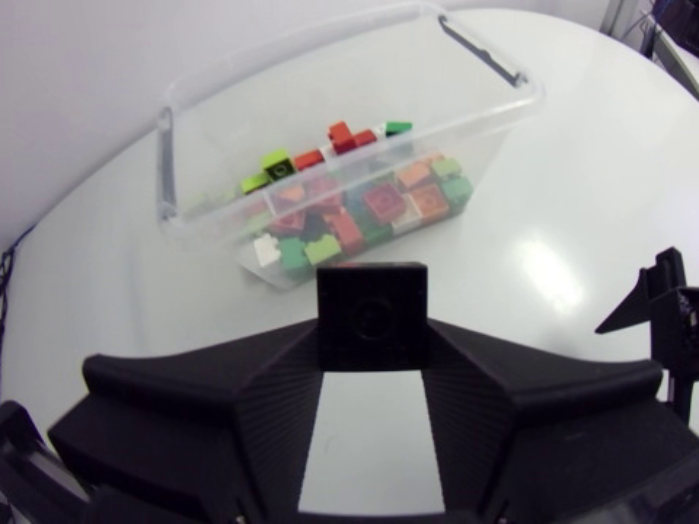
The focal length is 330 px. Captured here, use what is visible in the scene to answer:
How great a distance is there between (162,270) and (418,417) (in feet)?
1.106

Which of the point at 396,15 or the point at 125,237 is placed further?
the point at 125,237

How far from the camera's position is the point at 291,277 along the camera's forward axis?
12.37 inches

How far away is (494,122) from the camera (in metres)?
0.182

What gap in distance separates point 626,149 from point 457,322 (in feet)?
1.321

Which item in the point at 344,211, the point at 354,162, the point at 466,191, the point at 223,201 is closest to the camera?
the point at 354,162

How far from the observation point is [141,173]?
447 millimetres

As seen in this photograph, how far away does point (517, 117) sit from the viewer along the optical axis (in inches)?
7.27

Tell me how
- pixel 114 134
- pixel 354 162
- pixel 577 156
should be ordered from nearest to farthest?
1. pixel 354 162
2. pixel 577 156
3. pixel 114 134

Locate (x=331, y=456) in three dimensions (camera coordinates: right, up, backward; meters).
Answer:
(-0.019, -0.181, -0.269)

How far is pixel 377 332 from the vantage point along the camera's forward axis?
0.100 m

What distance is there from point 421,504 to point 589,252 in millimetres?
323

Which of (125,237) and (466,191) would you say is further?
(125,237)

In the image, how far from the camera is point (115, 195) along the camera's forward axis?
439 mm

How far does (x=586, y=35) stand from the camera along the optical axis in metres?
0.495

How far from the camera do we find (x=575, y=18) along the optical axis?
698 millimetres

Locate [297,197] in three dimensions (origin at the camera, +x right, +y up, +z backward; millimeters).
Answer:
(-29, 36, -179)

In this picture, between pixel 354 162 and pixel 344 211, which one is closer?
pixel 354 162

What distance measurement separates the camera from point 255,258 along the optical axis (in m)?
0.248

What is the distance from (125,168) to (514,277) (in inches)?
23.95

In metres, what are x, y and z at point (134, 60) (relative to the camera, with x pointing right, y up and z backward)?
(-0.354, 0.311, -0.372)

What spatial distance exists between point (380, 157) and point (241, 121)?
195mm

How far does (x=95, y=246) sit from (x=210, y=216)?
394 millimetres
